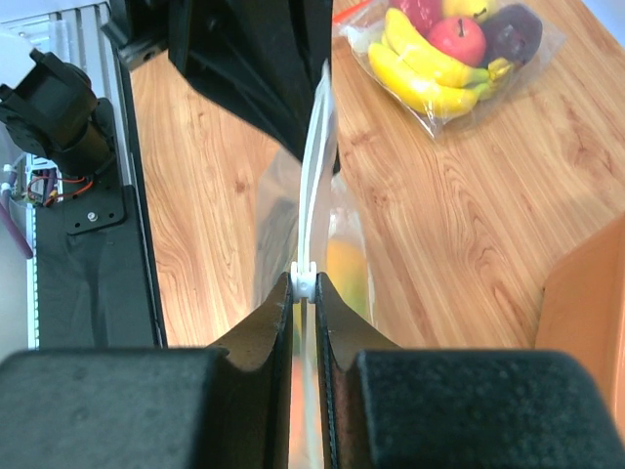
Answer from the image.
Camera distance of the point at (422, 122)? Roughly 0.463 meters.
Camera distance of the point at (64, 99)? Roughly 0.369 meters.
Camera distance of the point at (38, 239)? Roughly 0.440 meters.
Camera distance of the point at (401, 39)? Roughly 0.472 meters.
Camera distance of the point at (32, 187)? Roughly 0.468 meters.
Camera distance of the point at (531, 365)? Roughly 0.034 meters.
